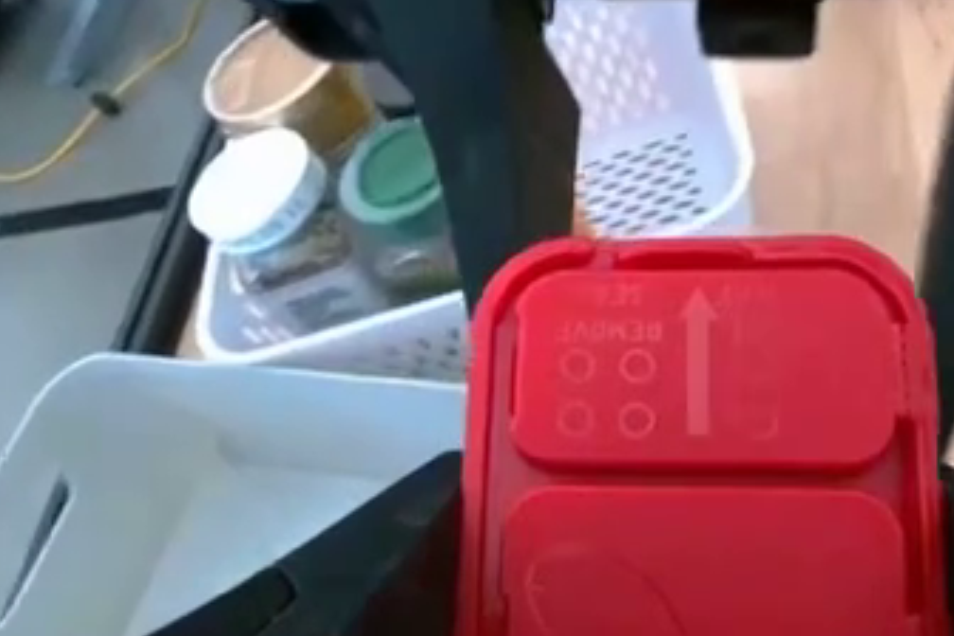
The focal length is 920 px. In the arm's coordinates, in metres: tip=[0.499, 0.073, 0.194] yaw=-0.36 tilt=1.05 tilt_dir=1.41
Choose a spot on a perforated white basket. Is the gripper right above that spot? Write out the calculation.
Perforated white basket: pixel (654, 106)
Going straight down, the gripper lands at: (688, 500)
Error right in the image ≈ -0.039 m
Error up in the image ≈ 0.268 m
Image right, in the arm's axes = (cos(yaw), sin(yaw)) = (cos(-0.36), sin(-0.36)) = (0.936, -0.352)
Image up, in the arm's axes = (-sin(yaw), cos(yaw)) = (0.352, 0.936)
Move = error right × image right + error up × image up = -0.039 × (0.936, -0.352) + 0.268 × (0.352, 0.936) = (0.058, 0.265) m
Target = tip + move = (0.499, 0.073) + (0.058, 0.265) = (0.557, 0.338) m
Distance to move = √(0.058² + 0.265²) = 0.271 m
Lined up (within 0.02 m)? 0.271 ≥ 0.02, so no
